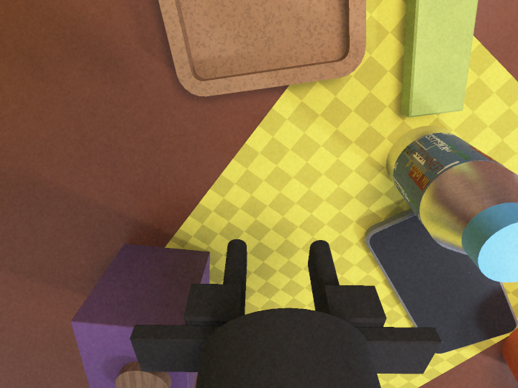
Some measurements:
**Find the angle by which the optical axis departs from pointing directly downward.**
28 degrees

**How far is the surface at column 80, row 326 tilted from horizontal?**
2 degrees

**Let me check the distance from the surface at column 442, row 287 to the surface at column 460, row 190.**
14.0 cm

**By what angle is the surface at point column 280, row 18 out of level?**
0 degrees

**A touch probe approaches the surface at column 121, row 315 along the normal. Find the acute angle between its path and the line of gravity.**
90 degrees

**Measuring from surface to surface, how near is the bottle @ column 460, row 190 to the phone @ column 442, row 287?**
0.7 cm

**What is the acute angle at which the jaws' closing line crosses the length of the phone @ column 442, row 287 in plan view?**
57 degrees

